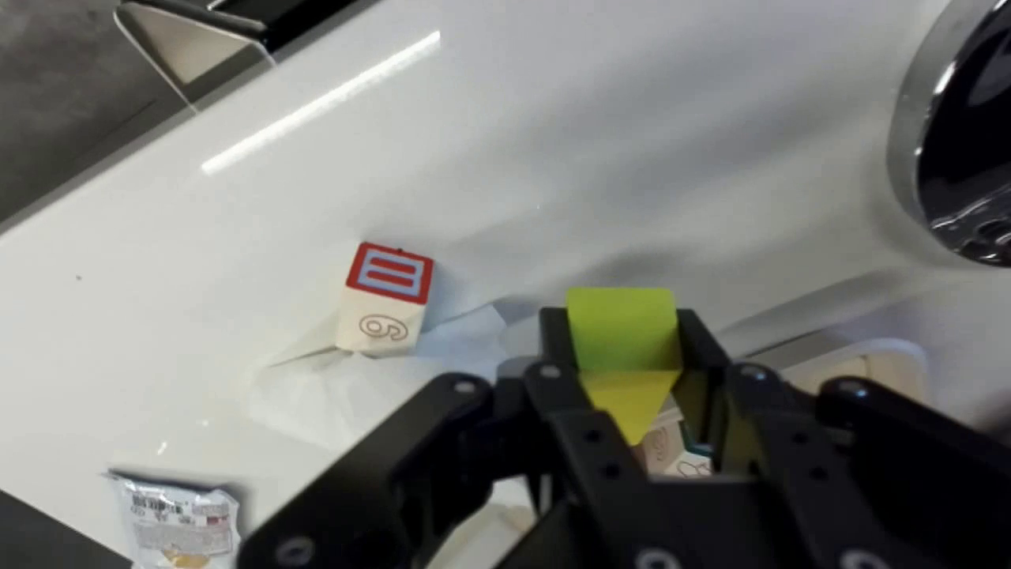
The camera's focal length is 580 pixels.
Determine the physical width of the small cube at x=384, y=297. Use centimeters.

2.9 centimeters wide.

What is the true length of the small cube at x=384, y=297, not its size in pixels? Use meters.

I'd say 0.041 meters.

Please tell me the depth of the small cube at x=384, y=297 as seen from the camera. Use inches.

The small cube at x=384, y=297 sits about 7.9 inches away.

